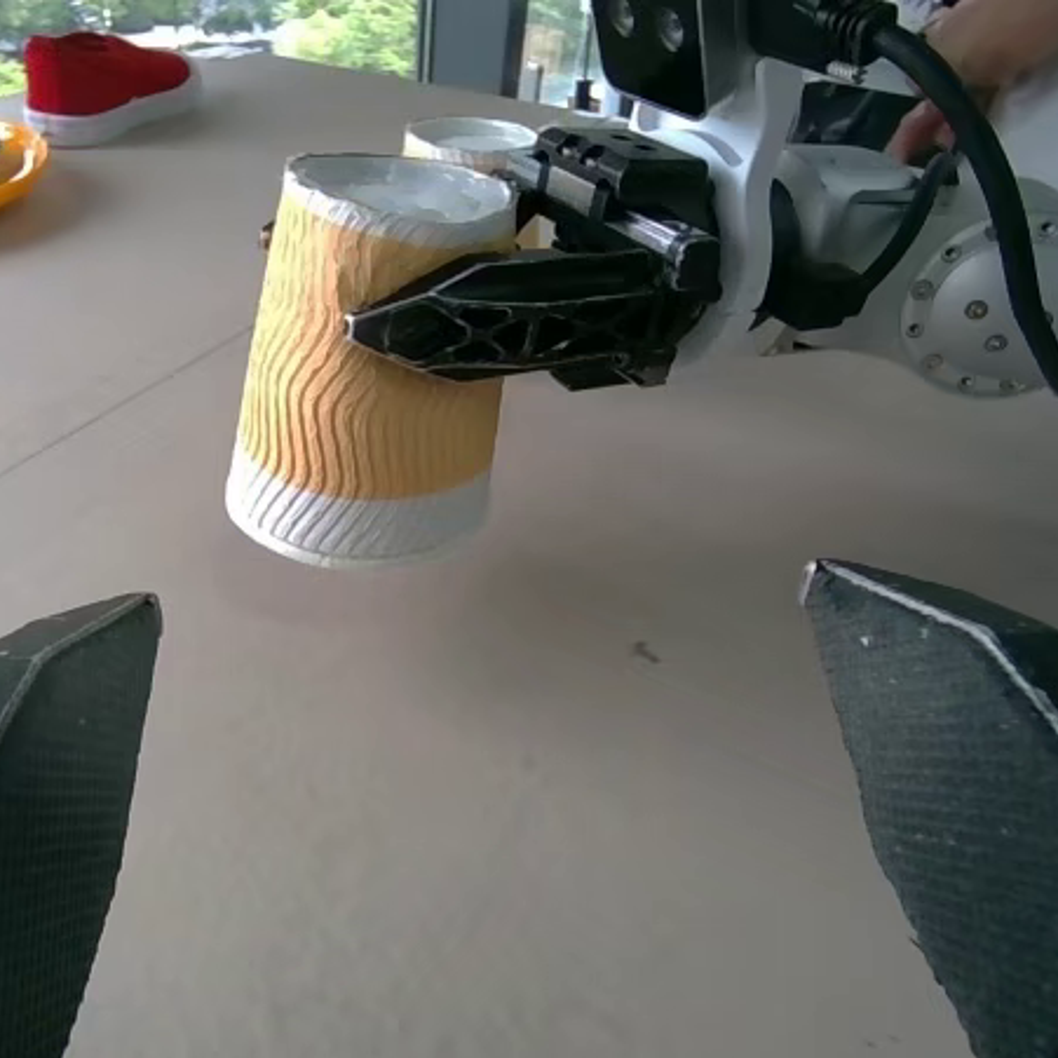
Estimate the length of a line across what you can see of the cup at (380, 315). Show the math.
True size ~ 10.2 cm
Opposite edges: (347, 567), (401, 157)
Size in pixels = sqrt((401 - 347)**2 + (567 - 157)**2) = 414 px
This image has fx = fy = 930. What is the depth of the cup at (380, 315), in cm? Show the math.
Distance = focal length * true size / size in pixels = 930 * 10.2 / 414 = 22.9 cm
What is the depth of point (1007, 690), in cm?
6.9
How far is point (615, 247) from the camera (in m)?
0.230
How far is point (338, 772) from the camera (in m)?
0.218
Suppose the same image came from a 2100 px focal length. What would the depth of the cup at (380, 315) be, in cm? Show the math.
Distance = focal length * true size / size in pixels = 2100 * 10.2 / 414 = 51.7 cm
